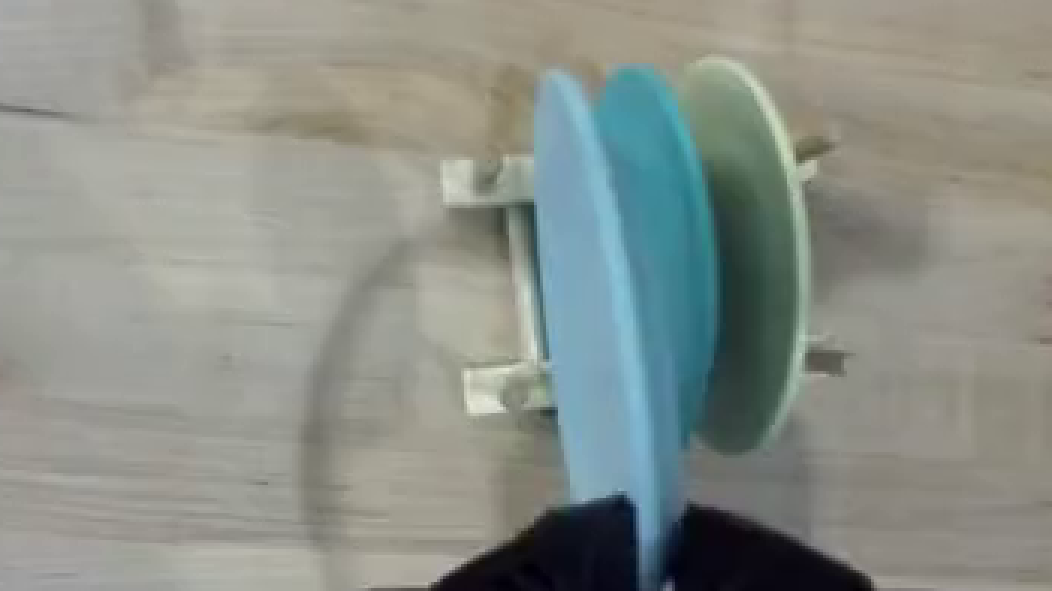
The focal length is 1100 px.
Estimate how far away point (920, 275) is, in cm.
40.0
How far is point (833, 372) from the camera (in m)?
0.392
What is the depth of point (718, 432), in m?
0.324
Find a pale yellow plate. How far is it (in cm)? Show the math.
Location: (752, 236)
Edges: (744, 65), (764, 442)
Apparent span = sqrt((764 - 744)**2 + (442 - 65)**2) = 378 px
Real span ~ 9.9 cm
Distance = focal length * real span / apparent span = 1100 * 9.9 / 378 = 28.8 cm
